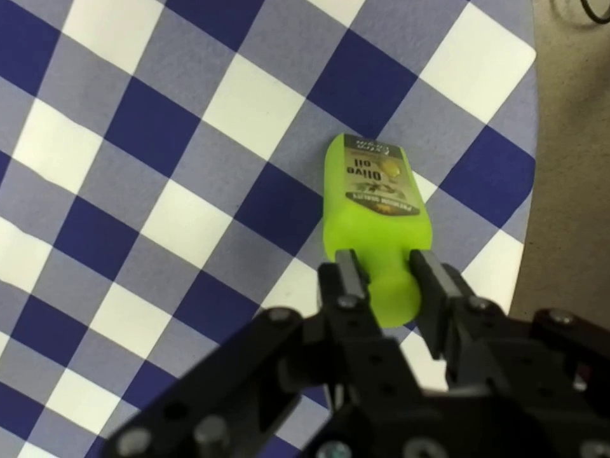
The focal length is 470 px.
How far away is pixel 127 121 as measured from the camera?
10.23 inches

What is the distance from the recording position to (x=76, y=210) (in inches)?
11.05

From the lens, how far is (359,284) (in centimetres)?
14.2

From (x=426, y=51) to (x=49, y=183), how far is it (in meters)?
0.23

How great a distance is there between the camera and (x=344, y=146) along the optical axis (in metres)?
0.23

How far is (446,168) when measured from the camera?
0.830 feet

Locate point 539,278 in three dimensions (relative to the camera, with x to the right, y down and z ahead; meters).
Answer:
(0.532, 0.112, 1.068)

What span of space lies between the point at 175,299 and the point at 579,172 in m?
0.96

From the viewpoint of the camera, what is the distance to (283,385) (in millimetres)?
119

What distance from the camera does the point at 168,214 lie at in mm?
276

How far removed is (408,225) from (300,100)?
10.9 centimetres

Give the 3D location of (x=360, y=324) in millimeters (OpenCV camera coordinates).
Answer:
(14, 24, 119)

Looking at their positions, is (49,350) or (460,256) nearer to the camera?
(460,256)

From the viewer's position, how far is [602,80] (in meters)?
0.92

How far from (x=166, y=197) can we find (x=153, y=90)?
0.199ft

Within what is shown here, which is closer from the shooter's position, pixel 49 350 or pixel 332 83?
pixel 332 83

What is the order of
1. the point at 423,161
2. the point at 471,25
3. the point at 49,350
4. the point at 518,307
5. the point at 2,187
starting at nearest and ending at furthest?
1. the point at 471,25
2. the point at 423,161
3. the point at 2,187
4. the point at 49,350
5. the point at 518,307

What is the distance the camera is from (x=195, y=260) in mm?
285

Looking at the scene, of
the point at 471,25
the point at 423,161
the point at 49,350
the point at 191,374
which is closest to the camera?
the point at 191,374

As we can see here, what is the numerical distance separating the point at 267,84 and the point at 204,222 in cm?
8.8

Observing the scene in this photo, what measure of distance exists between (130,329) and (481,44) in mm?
266

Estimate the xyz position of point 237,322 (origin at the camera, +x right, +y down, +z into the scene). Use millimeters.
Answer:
(-43, 60, 297)
